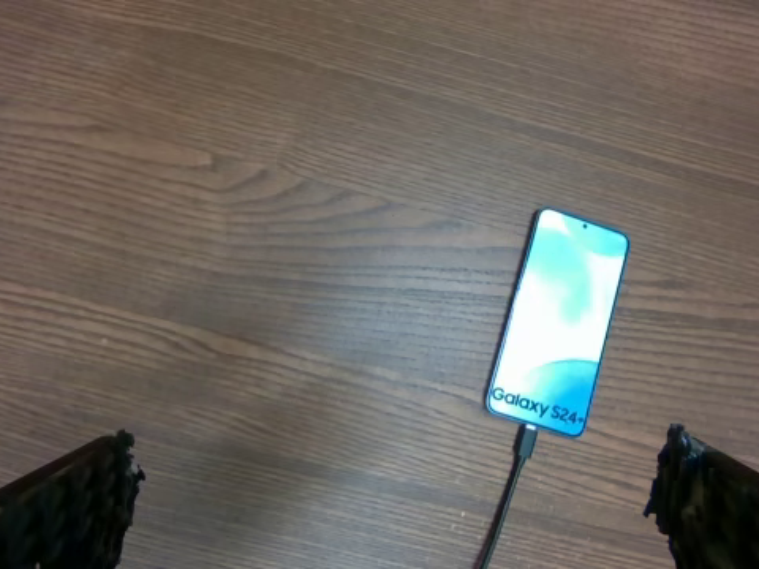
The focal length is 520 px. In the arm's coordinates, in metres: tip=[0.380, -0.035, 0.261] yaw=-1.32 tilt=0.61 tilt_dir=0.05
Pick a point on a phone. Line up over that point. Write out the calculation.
Phone: pixel (541, 389)
Going straight down, the gripper lands at: (324, 388)
Offset right in the image ≈ 0.154 m
Offset up in the image ≈ 0.000 m
Image right, in the arm's axes = (cos(yaw), sin(yaw)) = (cos(-1.32), sin(-1.32)) = (0.248, -0.969)
Image up, in the arm's axes = (-sin(yaw), cos(yaw)) = (0.969, 0.248)
Move = offset right · image right + offset up · image up = 0.154 · (0.248, -0.969) + 0.000 · (0.969, 0.248) = (0.038, -0.149) m
New position = tip + move = (0.380, -0.035) + (0.038, -0.149) = (0.418, -0.184) m
Distance to move = √(0.038² + (-0.149)²) = 0.154 m
Already lined up (within 0.02 m)? 0.154 ≥ 0.02, so no
